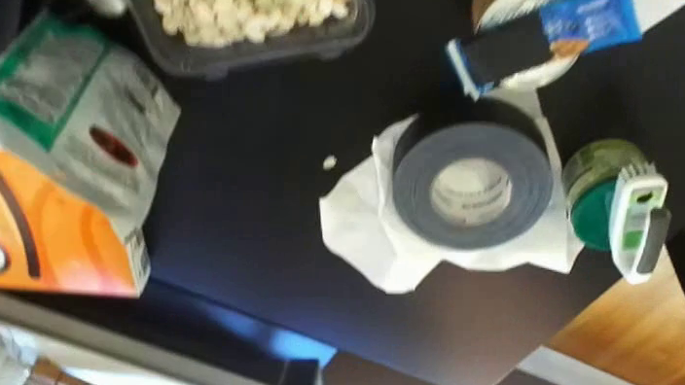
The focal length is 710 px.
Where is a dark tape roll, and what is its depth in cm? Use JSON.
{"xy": [483, 134], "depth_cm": 63.8}
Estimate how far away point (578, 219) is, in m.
0.680
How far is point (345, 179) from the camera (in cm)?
73.4
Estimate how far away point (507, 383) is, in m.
1.838
